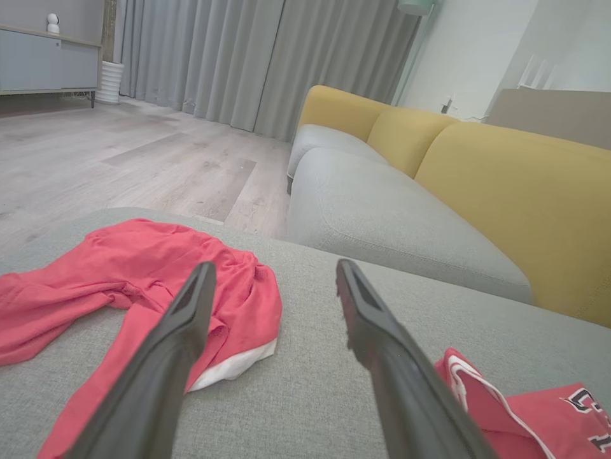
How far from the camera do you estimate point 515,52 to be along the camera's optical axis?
5.682 feet

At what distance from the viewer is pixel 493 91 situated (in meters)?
1.83

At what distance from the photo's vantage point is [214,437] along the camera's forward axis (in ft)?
0.62

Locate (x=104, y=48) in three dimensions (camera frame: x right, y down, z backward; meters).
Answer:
(-1.934, -1.749, -2.808)

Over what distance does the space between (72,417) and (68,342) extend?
83 millimetres

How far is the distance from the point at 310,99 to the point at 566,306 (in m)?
2.62

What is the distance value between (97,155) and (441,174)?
1.76 meters

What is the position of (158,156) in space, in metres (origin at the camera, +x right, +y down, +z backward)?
(-0.918, -0.459, -1.871)

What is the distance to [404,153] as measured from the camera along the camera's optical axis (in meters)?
1.92

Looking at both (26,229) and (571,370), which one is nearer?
(571,370)

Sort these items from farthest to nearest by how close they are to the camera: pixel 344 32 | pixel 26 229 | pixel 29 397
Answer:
pixel 344 32 > pixel 26 229 > pixel 29 397

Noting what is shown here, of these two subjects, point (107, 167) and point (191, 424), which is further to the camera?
point (107, 167)

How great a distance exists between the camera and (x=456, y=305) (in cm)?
44.8

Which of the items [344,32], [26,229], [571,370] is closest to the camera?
[571,370]

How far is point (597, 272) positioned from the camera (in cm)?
71.4

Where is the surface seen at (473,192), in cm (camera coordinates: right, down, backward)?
(61.7, -13.7, -121.4)

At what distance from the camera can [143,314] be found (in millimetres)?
233

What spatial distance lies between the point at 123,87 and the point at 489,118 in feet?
12.26

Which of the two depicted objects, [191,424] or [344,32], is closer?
[191,424]

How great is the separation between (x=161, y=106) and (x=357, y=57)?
2330 millimetres

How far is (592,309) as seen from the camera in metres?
0.72

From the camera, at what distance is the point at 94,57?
94.19 inches

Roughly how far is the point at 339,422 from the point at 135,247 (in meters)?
0.23
